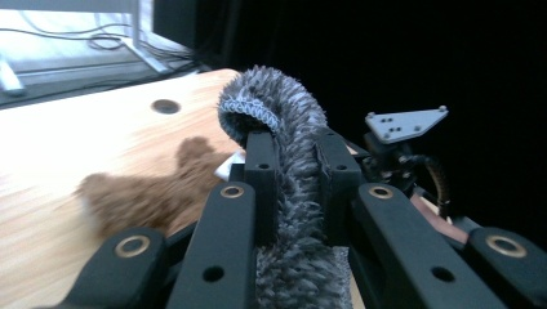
- What depth does the camera see pixel x=341, y=197 at in cm? Say it as you would aloud.
- Eight centimetres
- Please compute the straight-line distance between pixel x=341, y=197 and pixel x=409, y=209. (in cm) Say it as you would aloud.
- Two centimetres
- From pixel x=121, y=125, how far is pixel x=53, y=124 in cm? Say it as you would aloud.
- Nine centimetres
- Give me the range from the camera to pixel x=53, y=124. (in cm) Say it as you would aloud.
- Forty-one centimetres
